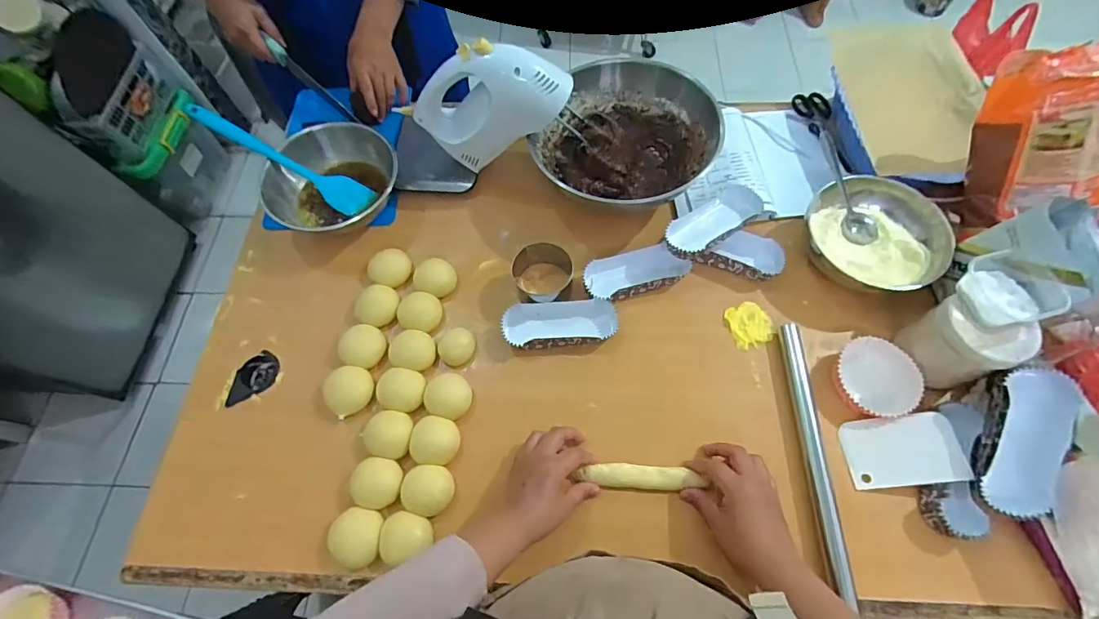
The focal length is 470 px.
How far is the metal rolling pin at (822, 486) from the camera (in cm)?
53.4
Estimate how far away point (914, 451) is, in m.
0.529
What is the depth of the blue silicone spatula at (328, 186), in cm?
68.1
